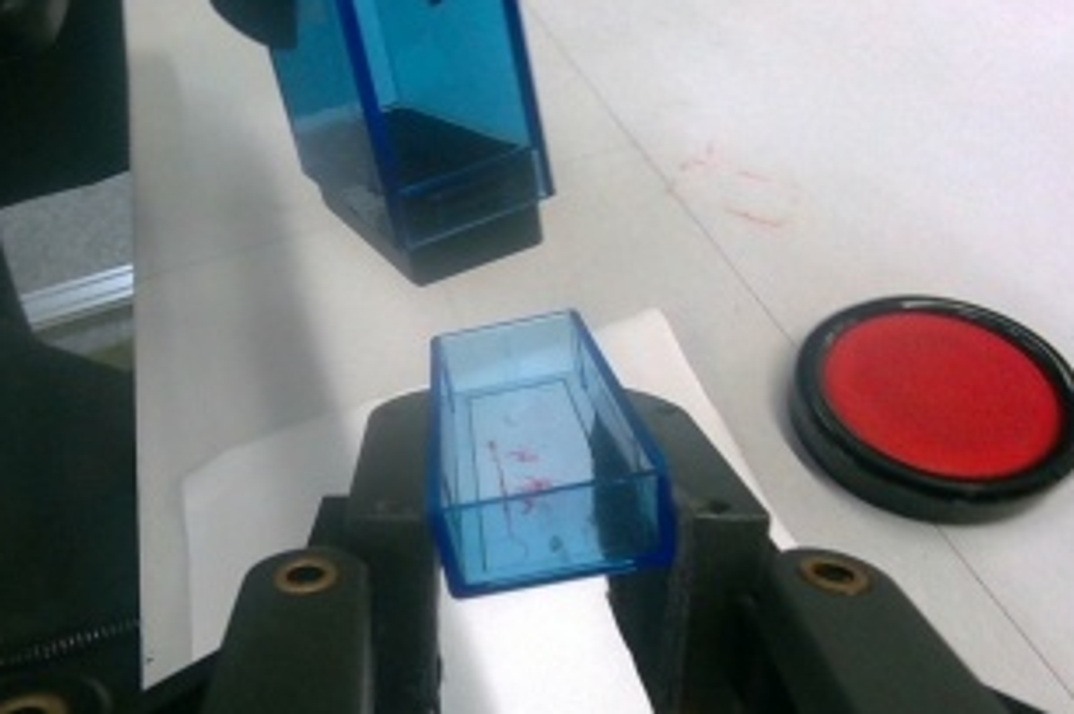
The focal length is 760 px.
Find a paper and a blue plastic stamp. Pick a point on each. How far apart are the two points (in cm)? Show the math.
Paper: at (540, 694), depth: about 17.3 cm
Blue plastic stamp: at (523, 526), depth: about 7.7 cm
Gap in the image plane: about 5.4 cm
Depth gap = 17.3 - 7.7 = 9.6 cm
Distance = sqrt(gap in the image plane^2 + depth gap^2) = sqrt(5.4^2 + 9.6^2) = 11.0 cm
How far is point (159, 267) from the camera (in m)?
0.282
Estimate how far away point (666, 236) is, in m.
0.262
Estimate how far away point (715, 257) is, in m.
0.253
